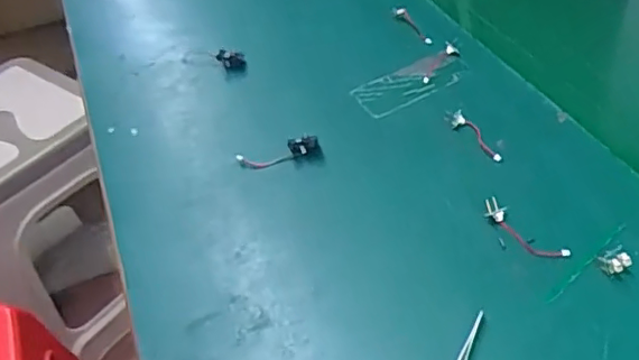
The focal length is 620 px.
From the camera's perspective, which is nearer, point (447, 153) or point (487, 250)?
point (487, 250)

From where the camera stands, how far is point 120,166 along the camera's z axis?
1.744 feet

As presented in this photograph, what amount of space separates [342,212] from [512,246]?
122 mm

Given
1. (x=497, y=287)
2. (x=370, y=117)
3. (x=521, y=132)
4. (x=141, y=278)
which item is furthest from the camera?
(x=370, y=117)

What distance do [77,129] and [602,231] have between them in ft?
2.725

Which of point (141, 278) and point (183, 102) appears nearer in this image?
point (141, 278)

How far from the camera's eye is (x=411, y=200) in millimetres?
447

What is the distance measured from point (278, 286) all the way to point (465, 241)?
4.94 inches

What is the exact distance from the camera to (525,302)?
36.8 cm

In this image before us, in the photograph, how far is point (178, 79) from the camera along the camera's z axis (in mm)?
599

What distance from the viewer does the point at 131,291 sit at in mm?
410

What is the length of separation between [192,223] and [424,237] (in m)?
0.161

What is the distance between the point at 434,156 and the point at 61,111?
1.015 m

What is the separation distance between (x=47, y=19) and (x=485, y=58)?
1.425 m

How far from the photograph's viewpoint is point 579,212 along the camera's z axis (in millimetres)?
409

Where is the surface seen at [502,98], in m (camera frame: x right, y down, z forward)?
(0.153, -0.068, 0.507)

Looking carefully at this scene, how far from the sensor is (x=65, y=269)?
1.563 m

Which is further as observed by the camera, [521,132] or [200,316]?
[521,132]

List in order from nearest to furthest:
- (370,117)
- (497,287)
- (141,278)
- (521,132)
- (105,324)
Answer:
(497,287) → (141,278) → (521,132) → (370,117) → (105,324)

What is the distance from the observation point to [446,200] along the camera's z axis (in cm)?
44.0

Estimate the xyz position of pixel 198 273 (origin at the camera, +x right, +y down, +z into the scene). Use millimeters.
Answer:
(-77, 60, 418)

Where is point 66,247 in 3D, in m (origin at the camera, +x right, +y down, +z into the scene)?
(-0.596, 0.157, 1.559)

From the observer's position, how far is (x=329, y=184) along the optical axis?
1.559 feet
